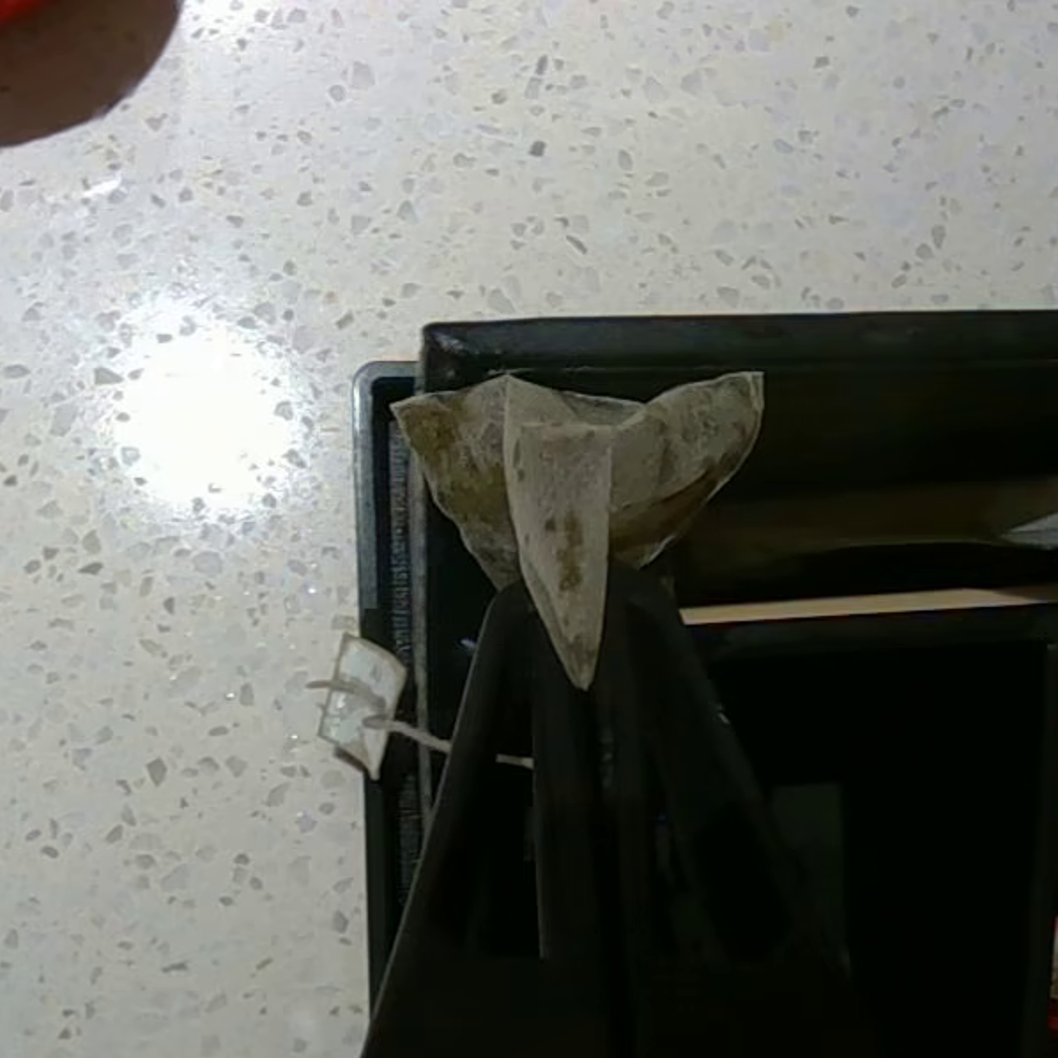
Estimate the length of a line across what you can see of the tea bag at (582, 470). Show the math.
True size ≈ 2.8 cm
Edges: (465, 389), (677, 536)
Size in pixels = √((677 − 465)² + (536 − 389)²) = 258 px
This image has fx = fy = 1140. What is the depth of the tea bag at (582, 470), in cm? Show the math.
Distance = focal length × true size ÷ size in pixels = 1140 × 2.8 ÷ 258 = 12.4 cm
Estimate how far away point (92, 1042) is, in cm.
21.2
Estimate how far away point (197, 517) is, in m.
0.22
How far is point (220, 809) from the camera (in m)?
0.22
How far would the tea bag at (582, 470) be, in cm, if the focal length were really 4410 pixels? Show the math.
Distance = focal length × true size ÷ size in pixels = 4410 × 2.8 ÷ 258 = 47.9 cm
